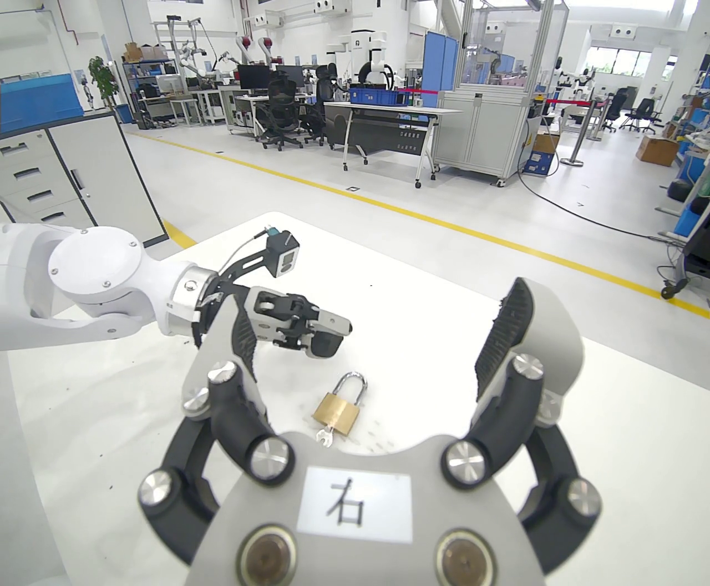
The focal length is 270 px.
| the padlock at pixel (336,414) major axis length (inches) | 3.0 |
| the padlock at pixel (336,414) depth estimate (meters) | 0.300 |
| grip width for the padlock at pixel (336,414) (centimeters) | 3.9 |
